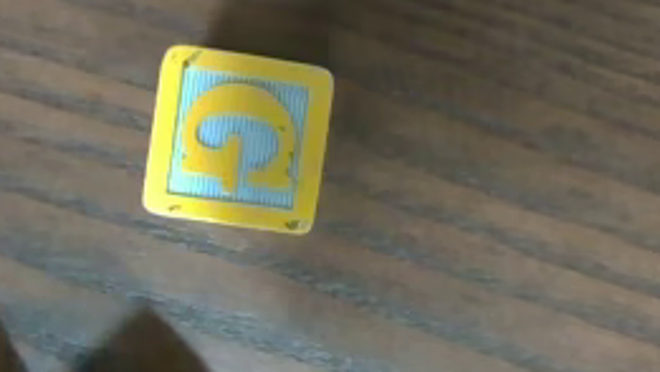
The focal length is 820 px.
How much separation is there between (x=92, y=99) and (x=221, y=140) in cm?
4.4

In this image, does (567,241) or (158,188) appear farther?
(567,241)

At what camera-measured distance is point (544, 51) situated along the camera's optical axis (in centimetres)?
17.9

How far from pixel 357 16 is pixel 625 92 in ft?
0.202

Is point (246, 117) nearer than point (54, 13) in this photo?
Yes

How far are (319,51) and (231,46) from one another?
0.061 ft

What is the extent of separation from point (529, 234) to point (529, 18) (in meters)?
0.047

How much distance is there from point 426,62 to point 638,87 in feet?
0.158

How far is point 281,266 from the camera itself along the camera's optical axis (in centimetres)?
17.8

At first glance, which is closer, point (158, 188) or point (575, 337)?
point (158, 188)

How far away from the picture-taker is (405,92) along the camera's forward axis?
17.8cm

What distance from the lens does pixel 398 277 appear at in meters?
0.178

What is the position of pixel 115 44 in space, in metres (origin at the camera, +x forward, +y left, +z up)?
(0.178, 0.044, 0.029)

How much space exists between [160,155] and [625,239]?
10.2 cm

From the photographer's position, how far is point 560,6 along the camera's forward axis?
0.587ft

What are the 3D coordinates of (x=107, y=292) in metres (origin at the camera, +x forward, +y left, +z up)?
(0.178, 0.046, -0.023)

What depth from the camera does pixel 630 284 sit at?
17.9 cm

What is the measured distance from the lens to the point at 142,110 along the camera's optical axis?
0.584 ft

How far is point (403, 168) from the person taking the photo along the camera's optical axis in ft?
0.585

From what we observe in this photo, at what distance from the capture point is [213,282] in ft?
0.583

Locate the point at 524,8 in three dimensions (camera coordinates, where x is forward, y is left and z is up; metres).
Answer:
(0.179, -0.043, 0.039)
